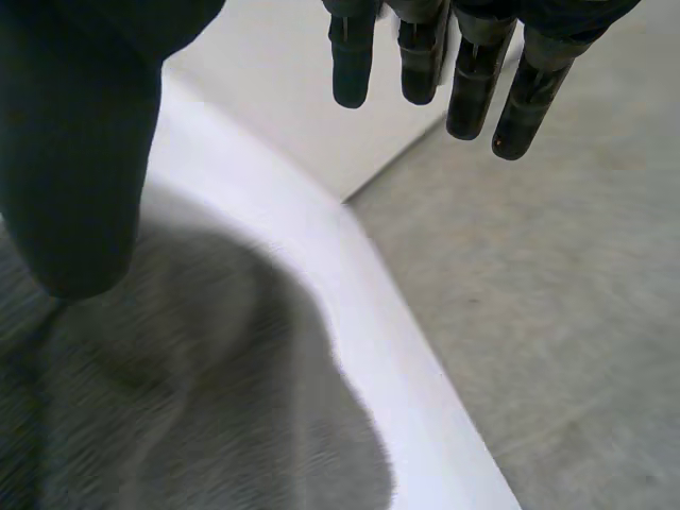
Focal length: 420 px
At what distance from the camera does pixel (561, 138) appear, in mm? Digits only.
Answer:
701
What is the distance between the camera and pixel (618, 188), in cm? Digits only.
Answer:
62.1
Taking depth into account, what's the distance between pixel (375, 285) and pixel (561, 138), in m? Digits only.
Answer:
0.400
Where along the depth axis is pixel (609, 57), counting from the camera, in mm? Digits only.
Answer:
703
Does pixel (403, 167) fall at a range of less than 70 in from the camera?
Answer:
Yes.
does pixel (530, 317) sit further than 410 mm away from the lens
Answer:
Yes.
